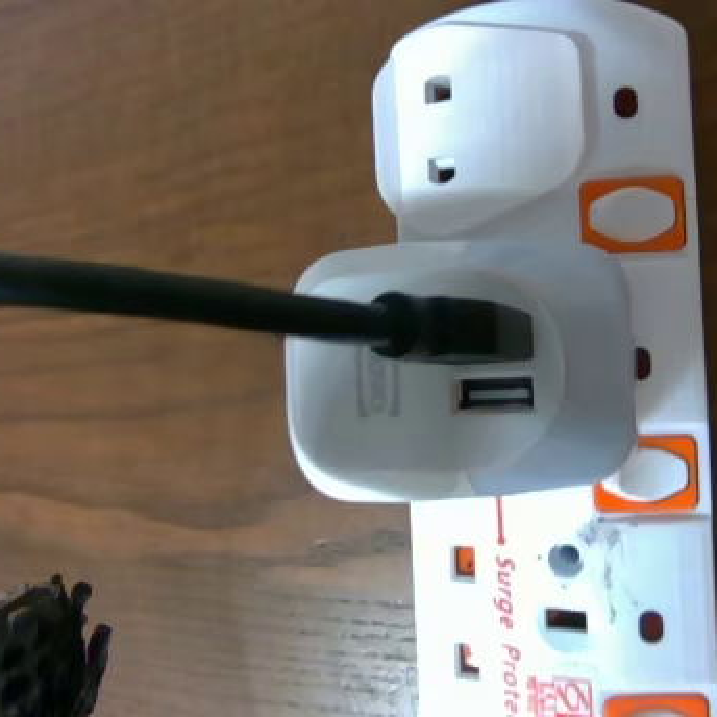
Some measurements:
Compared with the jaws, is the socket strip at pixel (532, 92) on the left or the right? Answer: My answer: right.
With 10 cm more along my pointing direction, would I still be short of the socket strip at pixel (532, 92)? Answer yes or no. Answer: no
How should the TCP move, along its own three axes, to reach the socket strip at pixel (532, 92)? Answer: It's 2.8 cm right, 6.6 cm up and 8.0 cm forward in the gripper's frame.
